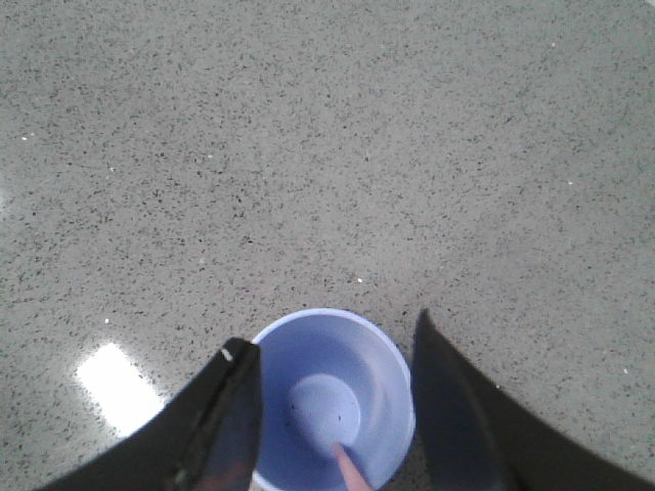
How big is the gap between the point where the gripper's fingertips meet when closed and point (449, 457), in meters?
0.04

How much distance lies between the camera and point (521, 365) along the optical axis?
32.3 cm

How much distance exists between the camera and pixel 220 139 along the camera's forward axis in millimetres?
384

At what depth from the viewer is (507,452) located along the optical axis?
68mm

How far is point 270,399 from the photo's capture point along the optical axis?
280 millimetres

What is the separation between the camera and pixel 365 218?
0.36m

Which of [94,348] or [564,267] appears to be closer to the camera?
[94,348]

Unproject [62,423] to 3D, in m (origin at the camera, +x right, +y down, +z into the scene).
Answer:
(-0.155, 0.113, 0.302)

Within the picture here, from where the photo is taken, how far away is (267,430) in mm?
262

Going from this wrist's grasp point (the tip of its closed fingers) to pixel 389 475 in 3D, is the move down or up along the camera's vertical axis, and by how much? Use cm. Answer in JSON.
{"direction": "down", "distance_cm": 6.3}

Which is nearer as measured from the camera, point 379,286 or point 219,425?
point 219,425

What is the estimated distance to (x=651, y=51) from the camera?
1.407ft

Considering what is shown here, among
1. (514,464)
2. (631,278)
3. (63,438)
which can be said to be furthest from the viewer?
(631,278)

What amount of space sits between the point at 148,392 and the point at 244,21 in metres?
0.30

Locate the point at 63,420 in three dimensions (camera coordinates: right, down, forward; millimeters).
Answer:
(-155, 112, 303)

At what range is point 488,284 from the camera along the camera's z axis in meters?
0.34

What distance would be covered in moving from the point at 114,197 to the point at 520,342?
0.29 metres

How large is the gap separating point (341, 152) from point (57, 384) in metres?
0.24

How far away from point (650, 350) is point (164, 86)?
1.298 ft

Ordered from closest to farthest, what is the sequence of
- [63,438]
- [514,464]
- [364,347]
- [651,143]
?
[514,464], [364,347], [63,438], [651,143]

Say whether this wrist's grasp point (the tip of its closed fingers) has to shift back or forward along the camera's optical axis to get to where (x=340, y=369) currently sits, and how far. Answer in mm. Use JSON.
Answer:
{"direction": "forward", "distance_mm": 177}

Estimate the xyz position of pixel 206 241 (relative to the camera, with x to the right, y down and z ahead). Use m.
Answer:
(-0.082, 0.006, 0.351)

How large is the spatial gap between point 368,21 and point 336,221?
0.19m

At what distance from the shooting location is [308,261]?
34.7 centimetres

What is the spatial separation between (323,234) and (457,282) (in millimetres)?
98

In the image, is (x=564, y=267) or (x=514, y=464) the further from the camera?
(x=564, y=267)

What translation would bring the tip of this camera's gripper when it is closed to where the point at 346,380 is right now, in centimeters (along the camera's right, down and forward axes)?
(1.0, 5.5, 18.4)
